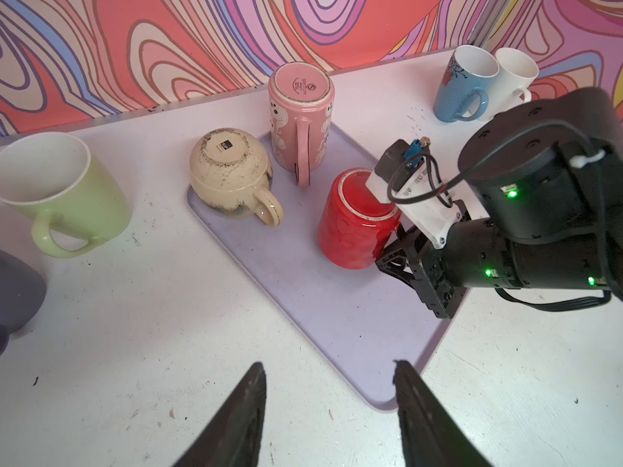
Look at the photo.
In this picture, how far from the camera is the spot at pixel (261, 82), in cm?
52.8
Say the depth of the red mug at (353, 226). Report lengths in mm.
268
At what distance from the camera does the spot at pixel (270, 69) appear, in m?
0.515
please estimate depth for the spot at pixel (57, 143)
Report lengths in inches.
11.7
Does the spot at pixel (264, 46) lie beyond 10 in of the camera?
Yes.
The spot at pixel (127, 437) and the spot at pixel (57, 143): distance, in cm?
29.1
